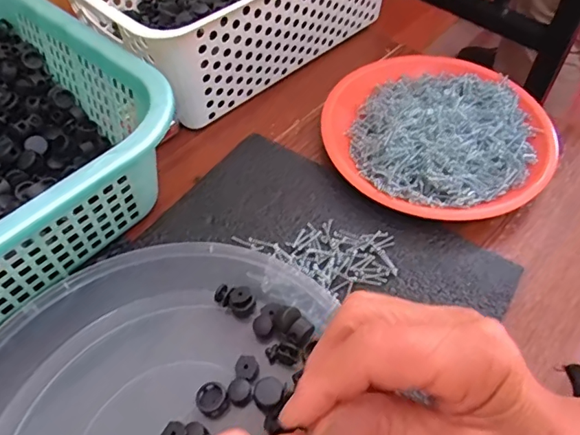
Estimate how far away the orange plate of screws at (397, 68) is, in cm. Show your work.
Edges: (320, 137), (557, 137)
Physical size ≈ 20.3 cm
Size in pixels = 557 - 320 = 237 px
Focal length ≈ 480 px
Depth = focal length * physical size / size in pixels = 480 * 20.3 / 237 = 41.1 cm
